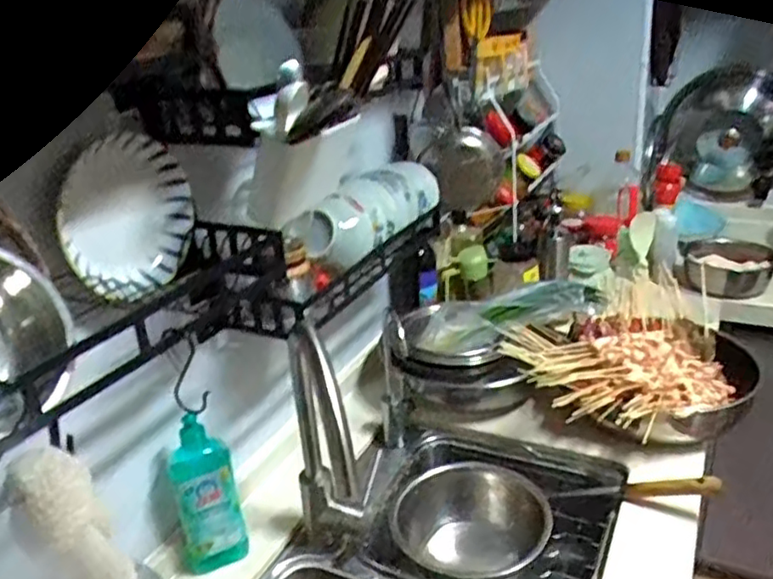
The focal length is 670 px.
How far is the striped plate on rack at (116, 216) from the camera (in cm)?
70.8
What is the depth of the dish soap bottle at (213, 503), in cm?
82.7
